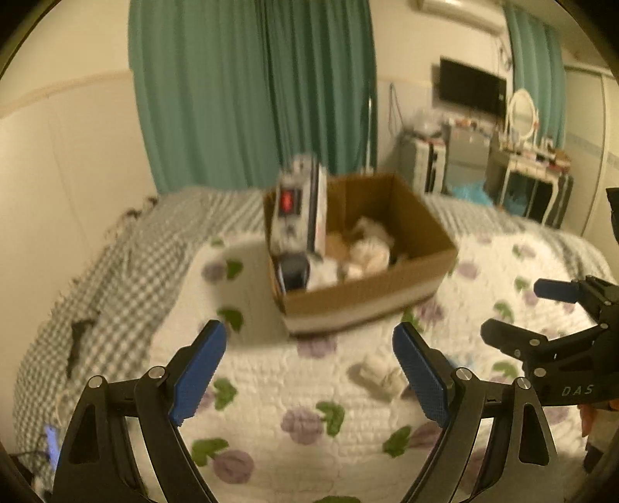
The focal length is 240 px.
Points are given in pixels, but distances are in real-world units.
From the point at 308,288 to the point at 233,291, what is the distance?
159mm

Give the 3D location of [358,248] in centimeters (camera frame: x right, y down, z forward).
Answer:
(6.7, -1.6, 30.9)

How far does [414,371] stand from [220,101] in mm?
1449

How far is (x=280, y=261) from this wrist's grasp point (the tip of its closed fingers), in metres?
0.134

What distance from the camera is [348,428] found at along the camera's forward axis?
209 millimetres

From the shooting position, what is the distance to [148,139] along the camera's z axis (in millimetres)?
606

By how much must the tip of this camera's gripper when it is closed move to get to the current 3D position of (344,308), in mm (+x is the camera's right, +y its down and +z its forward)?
(41, 17, 123)

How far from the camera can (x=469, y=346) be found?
25.3 cm

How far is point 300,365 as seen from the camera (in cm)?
26.8

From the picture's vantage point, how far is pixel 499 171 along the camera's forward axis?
1.526 metres

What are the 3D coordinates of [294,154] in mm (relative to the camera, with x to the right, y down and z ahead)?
(-122, -998, 2112)

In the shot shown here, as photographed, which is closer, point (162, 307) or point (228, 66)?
point (162, 307)

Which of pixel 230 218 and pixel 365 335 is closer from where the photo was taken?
pixel 365 335

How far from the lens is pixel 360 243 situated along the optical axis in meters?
0.315

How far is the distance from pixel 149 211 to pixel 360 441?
2.402ft

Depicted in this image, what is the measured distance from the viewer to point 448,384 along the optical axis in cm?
6.4

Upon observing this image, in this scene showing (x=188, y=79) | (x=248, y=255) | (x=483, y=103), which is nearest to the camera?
(x=248, y=255)

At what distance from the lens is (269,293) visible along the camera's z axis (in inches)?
13.67

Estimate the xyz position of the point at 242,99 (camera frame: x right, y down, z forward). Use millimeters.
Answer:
(-432, -1079, 1301)

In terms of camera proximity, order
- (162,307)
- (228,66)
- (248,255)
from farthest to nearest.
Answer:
(228,66)
(248,255)
(162,307)

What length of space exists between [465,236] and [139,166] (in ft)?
2.994

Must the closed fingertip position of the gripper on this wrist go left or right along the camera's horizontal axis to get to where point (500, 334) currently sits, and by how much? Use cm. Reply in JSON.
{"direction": "right", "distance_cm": 12.3}

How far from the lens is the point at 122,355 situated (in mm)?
234

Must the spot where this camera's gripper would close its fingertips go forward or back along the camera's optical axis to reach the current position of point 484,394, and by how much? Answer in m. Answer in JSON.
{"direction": "back", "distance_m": 0.075}

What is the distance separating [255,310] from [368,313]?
0.510 feet

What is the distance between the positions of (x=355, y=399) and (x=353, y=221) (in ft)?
0.959

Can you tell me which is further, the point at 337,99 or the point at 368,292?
the point at 337,99
